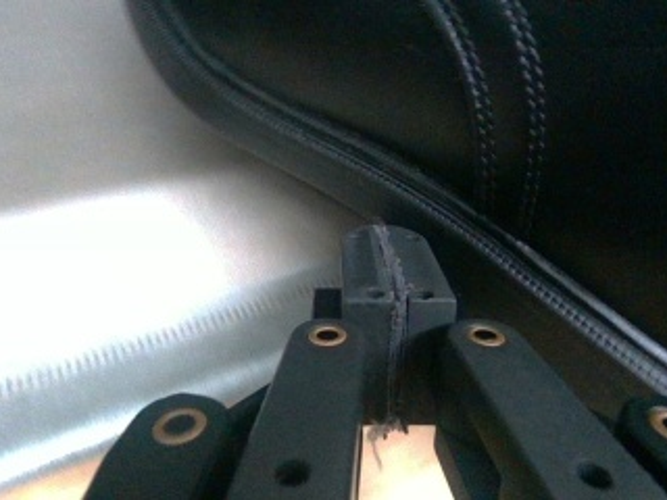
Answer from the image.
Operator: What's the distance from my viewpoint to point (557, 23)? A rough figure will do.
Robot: about 3 in
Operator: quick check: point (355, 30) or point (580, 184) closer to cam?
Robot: point (580, 184)
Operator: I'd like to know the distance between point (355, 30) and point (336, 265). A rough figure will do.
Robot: about 3 in
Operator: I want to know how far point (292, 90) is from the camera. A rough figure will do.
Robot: about 4 in
